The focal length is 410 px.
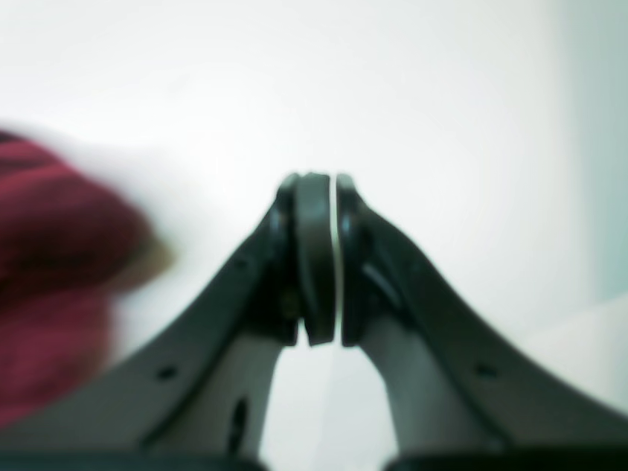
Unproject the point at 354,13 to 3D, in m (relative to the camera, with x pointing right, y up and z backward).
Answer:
(0.022, 0.120, -0.217)

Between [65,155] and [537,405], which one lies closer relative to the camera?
[537,405]

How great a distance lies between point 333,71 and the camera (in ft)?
0.674

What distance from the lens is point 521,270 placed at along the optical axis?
18.4cm

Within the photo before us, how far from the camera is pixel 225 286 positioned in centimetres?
7.9

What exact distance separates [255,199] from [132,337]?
7.4 centimetres

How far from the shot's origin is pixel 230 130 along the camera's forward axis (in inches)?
7.54

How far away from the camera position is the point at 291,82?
20.2 centimetres

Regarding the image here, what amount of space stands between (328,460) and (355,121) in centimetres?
14.8

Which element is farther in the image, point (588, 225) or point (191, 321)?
point (588, 225)

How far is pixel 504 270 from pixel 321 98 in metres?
0.119

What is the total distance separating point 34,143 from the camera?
0.591 feet

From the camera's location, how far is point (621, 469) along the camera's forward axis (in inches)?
1.46

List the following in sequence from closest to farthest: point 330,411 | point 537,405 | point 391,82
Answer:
point 537,405, point 330,411, point 391,82

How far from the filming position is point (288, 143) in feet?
0.630

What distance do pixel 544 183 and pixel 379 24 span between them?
120 millimetres

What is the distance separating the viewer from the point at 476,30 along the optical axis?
22.1 centimetres

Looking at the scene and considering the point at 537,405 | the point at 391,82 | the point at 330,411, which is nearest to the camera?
the point at 537,405

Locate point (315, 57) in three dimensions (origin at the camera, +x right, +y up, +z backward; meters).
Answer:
(0.001, 0.091, -0.207)

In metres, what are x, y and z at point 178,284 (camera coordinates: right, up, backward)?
(-0.055, -0.020, -0.169)

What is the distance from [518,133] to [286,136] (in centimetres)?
11.8

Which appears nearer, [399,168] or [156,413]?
[156,413]

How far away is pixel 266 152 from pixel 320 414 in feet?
0.377
